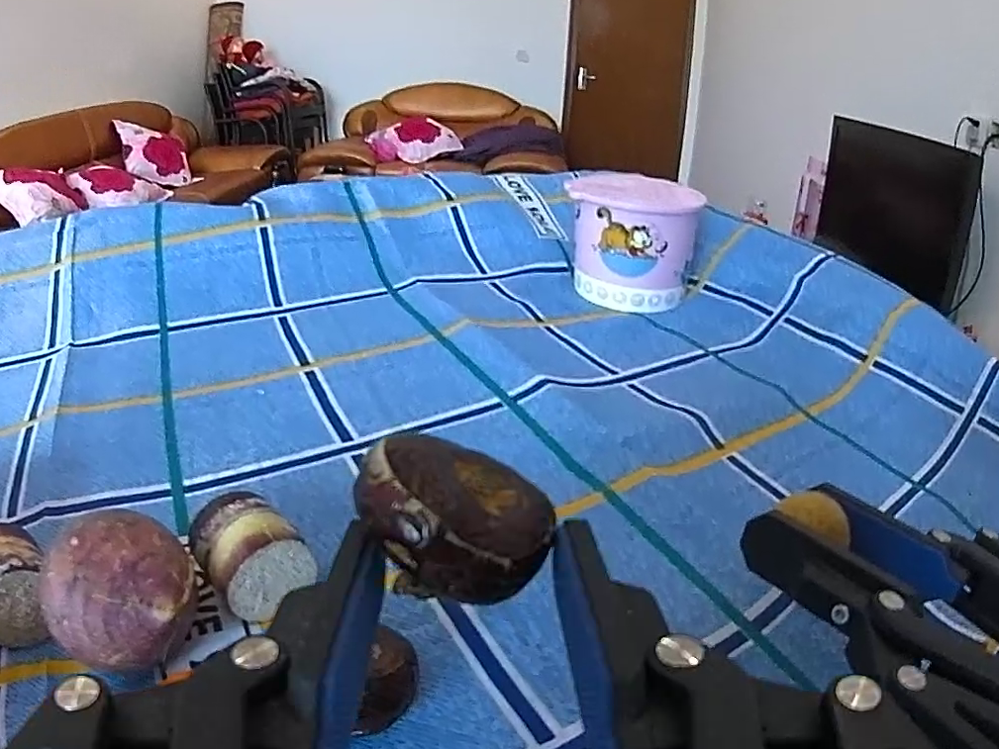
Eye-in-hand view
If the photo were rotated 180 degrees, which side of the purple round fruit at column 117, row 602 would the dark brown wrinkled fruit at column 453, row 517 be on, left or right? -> left
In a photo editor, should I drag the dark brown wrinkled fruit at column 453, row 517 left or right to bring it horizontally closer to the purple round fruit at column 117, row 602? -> left
